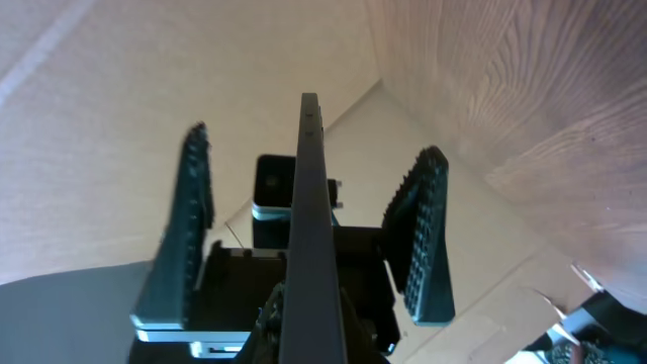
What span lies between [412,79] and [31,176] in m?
0.648

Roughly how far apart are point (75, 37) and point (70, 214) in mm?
305

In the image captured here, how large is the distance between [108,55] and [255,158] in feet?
1.400

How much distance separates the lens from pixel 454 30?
0.424 m

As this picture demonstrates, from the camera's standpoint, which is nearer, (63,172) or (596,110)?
(596,110)

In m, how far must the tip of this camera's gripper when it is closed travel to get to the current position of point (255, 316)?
0.061

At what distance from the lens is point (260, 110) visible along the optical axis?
629 mm

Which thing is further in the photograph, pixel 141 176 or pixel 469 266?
pixel 469 266

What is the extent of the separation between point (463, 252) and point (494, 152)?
348mm

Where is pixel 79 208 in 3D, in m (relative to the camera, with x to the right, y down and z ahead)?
(-0.376, 0.044, 0.506)

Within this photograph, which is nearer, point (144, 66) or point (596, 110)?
point (596, 110)

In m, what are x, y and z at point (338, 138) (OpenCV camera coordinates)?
(0.052, -0.126, 0.970)

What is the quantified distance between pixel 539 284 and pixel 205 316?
0.929 m

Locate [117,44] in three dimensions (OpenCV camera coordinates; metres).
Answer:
(-0.220, -0.147, 0.352)

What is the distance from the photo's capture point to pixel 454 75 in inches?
20.32

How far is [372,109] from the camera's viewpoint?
95.2 centimetres

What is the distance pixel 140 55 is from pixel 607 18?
0.449m

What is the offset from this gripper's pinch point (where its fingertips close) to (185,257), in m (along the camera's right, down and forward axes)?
(-0.051, -0.006, 0.029)

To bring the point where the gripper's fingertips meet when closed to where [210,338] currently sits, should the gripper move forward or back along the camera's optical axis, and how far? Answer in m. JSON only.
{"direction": "forward", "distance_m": 0.042}

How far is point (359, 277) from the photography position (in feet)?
0.605

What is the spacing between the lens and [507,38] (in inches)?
13.96

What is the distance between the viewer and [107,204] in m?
0.543

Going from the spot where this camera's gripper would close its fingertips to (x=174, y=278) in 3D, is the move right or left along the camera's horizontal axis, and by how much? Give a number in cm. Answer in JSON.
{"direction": "left", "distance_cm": 5.5}

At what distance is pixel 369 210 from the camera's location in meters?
0.938

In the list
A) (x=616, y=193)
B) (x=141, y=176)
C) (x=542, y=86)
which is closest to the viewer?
(x=542, y=86)

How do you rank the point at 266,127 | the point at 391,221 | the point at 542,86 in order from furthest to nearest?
the point at 266,127
the point at 542,86
the point at 391,221

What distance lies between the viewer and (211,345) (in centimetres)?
14.0
